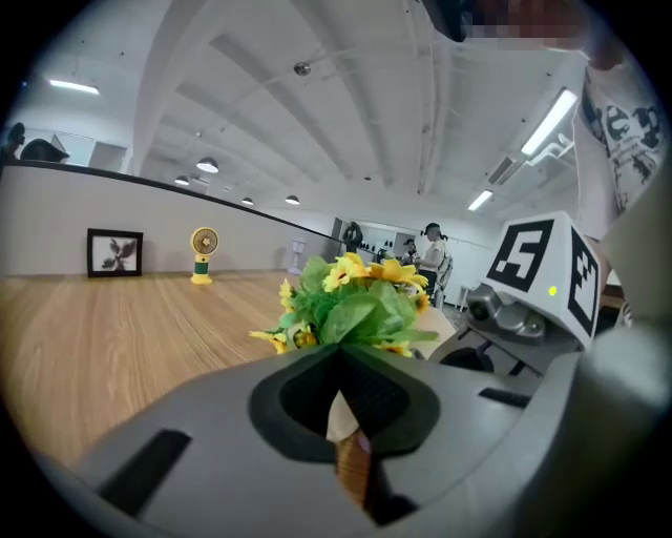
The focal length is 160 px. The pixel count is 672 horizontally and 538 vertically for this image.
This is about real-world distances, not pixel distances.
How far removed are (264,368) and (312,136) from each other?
180.46 inches

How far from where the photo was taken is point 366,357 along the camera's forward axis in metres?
0.08

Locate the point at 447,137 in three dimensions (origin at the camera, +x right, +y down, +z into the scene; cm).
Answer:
(219.3, -257.7, 221.6)

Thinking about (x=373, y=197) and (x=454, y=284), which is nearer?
(x=454, y=284)

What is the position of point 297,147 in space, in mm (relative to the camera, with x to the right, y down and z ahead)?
(-1114, -3372, 3783)

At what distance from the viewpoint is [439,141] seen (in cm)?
237.0

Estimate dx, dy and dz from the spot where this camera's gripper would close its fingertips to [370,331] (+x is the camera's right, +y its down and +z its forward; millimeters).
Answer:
(19, 0, 13)

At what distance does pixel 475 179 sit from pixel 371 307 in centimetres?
518.0

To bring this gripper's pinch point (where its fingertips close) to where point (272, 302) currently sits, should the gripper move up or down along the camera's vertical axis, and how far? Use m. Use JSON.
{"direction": "down", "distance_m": 0.035}

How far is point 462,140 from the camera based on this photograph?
211.6 centimetres

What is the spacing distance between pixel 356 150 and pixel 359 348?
189.42 inches

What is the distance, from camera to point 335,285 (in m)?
0.13

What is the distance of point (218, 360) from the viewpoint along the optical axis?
0.493ft

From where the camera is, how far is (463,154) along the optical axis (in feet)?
8.13

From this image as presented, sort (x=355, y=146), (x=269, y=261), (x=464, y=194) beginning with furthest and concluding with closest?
1. (x=464, y=194)
2. (x=355, y=146)
3. (x=269, y=261)

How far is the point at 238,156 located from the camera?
3860mm

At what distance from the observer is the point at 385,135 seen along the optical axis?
2851 millimetres

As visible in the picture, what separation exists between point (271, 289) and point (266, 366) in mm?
426

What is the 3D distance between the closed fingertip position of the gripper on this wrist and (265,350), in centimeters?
15.6

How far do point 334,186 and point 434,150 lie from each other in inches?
145.80

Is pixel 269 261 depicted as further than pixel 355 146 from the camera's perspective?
No

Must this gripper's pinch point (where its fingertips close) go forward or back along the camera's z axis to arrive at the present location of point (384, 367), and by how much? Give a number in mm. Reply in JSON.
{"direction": "back", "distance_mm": 40}

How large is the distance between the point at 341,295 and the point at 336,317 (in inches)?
0.73

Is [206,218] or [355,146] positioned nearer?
[206,218]

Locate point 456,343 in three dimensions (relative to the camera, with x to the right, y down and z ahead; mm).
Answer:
(105, 68, 113)

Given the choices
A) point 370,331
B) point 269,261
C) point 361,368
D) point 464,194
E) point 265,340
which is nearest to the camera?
point 361,368

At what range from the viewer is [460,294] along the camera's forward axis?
4.36 meters
